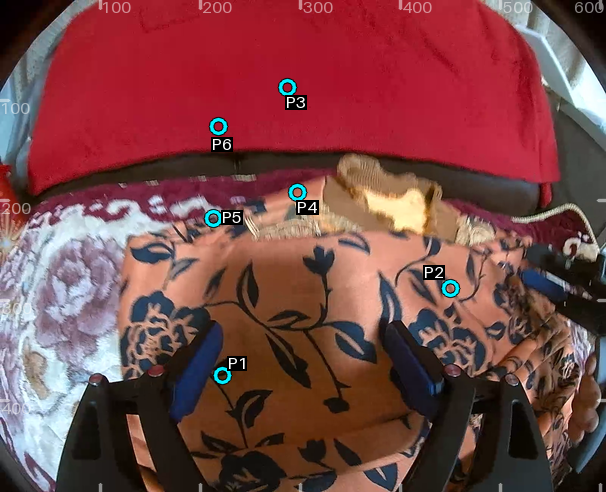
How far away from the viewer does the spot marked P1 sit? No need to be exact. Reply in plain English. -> Looks like 5 inches.
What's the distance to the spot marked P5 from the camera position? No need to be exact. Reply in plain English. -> The depth is 8 inches.
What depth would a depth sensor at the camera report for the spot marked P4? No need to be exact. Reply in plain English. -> About 8 inches from the camera.
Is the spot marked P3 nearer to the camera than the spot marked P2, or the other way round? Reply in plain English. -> Going with the spot marked P2.
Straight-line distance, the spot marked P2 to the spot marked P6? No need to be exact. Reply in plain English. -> Roughly 12 inches in a straight line.
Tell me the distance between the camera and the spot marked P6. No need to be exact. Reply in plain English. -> The spot marked P6 sits about 10 inches away.
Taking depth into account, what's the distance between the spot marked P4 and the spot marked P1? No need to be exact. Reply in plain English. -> roughly 6 inches
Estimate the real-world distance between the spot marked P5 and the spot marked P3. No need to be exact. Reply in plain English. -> Around 8 inches, point to point.
